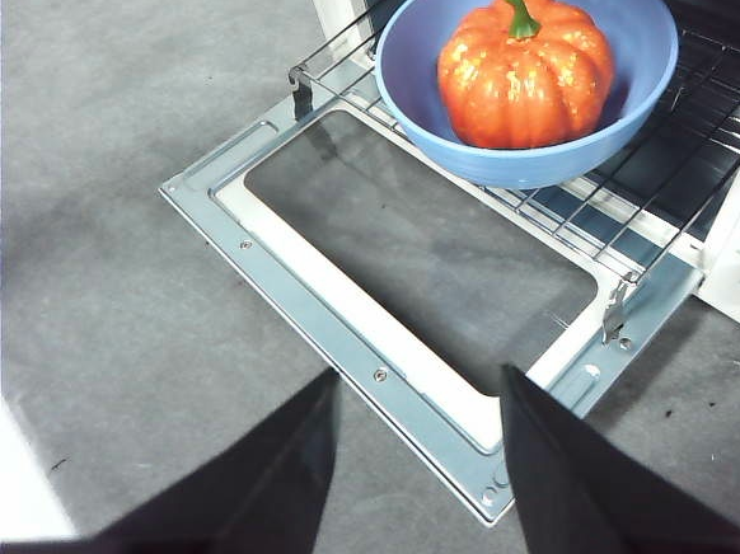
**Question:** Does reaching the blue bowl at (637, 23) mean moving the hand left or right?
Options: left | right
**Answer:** right

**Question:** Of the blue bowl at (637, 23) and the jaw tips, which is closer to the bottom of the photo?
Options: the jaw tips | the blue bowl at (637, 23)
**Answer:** the jaw tips

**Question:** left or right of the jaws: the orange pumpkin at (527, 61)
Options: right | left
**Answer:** right

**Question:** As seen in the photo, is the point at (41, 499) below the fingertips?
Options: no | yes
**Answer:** yes

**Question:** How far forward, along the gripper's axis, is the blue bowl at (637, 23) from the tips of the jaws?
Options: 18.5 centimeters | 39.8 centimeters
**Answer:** 18.5 centimeters

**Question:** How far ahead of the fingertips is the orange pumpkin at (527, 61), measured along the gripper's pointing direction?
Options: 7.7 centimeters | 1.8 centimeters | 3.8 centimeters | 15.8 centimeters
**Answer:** 15.8 centimeters

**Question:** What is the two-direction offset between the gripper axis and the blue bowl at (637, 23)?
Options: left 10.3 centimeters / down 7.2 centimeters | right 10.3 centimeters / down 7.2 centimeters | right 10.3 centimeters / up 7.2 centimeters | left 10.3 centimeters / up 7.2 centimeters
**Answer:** right 10.3 centimeters / up 7.2 centimeters

